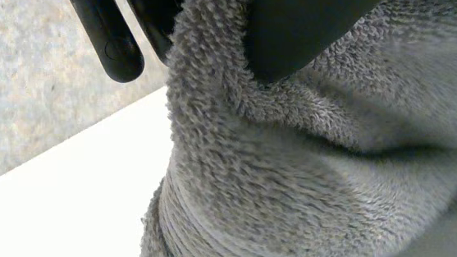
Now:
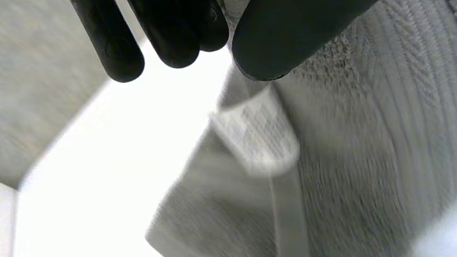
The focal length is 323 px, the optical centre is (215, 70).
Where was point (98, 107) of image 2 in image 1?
[18, 182]
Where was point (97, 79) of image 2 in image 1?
[36, 144]
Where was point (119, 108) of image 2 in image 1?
[38, 194]
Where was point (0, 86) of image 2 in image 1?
out of view
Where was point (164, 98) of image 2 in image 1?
[93, 204]
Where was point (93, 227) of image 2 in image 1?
out of view
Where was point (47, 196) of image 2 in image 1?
out of view
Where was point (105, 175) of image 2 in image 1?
out of view
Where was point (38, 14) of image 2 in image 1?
out of view
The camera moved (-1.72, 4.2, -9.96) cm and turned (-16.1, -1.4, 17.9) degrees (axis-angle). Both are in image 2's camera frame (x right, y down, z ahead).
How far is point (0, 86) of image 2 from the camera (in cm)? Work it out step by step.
In image 1: out of view, so can't triangulate
Depth by eye ≈ 63.2 cm
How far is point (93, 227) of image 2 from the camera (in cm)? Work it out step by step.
In image 1: out of view, so can't triangulate
Depth by eye ≈ 43.9 cm
